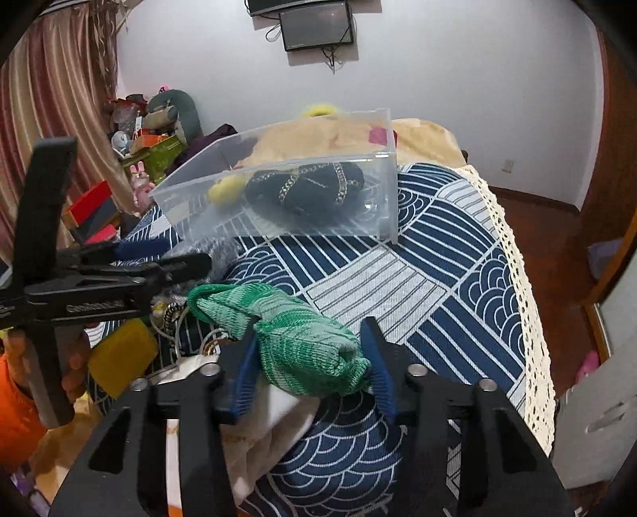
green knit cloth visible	True
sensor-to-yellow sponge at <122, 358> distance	13 cm
